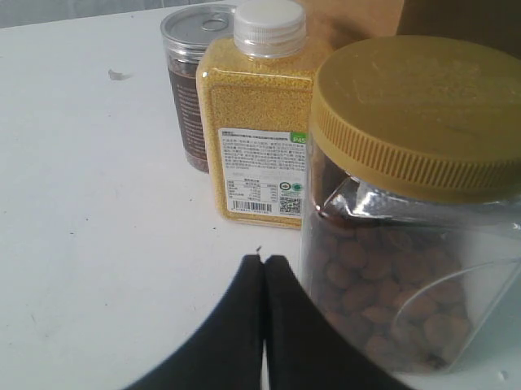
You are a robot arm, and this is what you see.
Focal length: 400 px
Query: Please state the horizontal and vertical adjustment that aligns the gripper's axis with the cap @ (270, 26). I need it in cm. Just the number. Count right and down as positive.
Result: 0.4, -7.2
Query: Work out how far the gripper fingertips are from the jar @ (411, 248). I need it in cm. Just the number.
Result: 6.7
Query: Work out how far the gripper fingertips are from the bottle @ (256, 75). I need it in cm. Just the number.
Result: 13.1
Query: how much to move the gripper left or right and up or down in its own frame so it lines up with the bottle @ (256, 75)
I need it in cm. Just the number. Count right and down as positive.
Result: -0.3, -4.7
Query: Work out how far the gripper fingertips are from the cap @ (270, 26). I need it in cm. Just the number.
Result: 14.0
